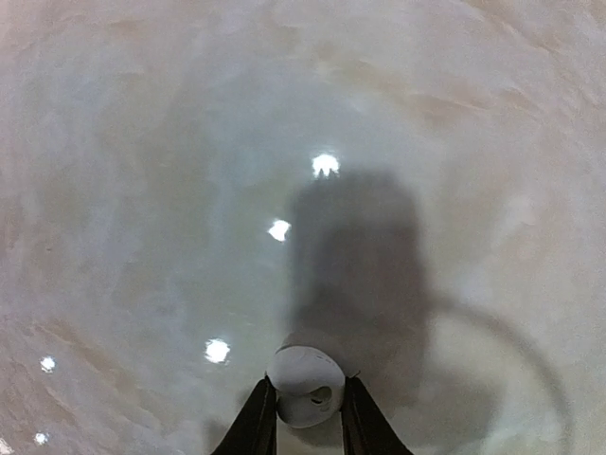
Between the spot at pixel x=244, y=27 and the spot at pixel x=68, y=430, the nearer to the camera turns out to be the spot at pixel x=244, y=27.
The picture puts the spot at pixel x=148, y=259 at a depth of 10.0 cm.
The picture puts the spot at pixel x=283, y=304 at a depth of 9.6 cm.
The distance from the spot at pixel x=433, y=169 to the spot at pixel x=305, y=178 is 3.8 cm.
The spot at pixel x=155, y=365 has a depth from the camera of 10.2 cm.
The distance of the spot at pixel x=148, y=259 from the spot at pixel x=155, y=365 is about 4.0 cm.
The spot at pixel x=433, y=169 sits 8.9 cm from the camera.
